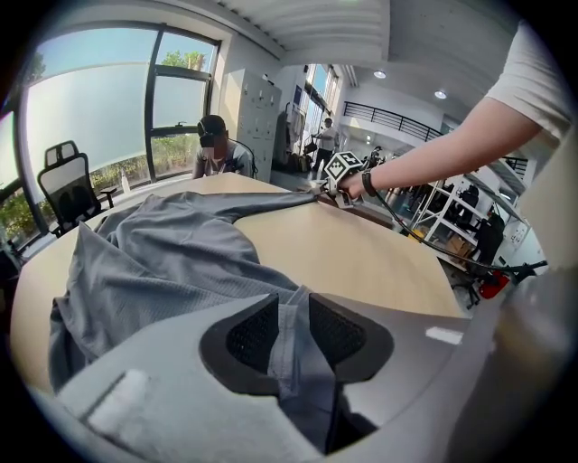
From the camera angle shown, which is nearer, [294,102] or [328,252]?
[328,252]

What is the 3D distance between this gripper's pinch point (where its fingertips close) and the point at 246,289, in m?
0.088

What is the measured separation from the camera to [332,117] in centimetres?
499.6

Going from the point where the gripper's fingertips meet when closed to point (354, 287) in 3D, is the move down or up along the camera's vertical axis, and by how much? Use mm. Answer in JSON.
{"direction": "down", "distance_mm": 54}

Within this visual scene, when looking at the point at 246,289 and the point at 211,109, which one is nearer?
the point at 246,289

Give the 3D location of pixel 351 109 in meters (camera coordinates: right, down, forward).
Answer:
(2.747, -5.326, 4.710)

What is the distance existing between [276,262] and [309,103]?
16.719 ft

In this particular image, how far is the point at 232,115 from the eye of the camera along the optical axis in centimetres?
134.0

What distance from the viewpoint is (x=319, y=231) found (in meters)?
0.350

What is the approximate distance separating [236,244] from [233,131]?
1.860 meters

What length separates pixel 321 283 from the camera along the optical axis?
0.219m

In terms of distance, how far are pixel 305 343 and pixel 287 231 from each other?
0.236 meters

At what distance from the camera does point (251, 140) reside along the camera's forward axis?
1.679 m

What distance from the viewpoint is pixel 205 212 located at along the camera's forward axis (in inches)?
11.88

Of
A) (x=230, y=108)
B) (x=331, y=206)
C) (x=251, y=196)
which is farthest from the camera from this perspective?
(x=230, y=108)

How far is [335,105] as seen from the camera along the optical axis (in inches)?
181.47

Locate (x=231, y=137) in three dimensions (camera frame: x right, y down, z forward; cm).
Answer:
(-76.5, -115.8, 149.1)

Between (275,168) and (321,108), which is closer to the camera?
(275,168)

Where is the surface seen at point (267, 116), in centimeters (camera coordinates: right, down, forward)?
(-34.9, -167.8, 170.1)

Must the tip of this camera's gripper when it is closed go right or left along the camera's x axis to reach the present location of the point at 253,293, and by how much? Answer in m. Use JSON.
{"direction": "left", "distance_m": 0.056}

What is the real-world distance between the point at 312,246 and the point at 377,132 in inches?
280.11

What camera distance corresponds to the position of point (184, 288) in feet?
0.463

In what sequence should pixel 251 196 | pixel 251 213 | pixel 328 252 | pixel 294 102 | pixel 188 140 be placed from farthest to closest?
pixel 294 102 > pixel 188 140 > pixel 251 196 > pixel 251 213 > pixel 328 252

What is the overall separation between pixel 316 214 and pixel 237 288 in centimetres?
32.9

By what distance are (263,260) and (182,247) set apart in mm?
140

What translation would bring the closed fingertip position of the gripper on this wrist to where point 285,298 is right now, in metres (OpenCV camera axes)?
(-0.014, 0.036, 0.049)

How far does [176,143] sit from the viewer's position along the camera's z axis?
1385 mm
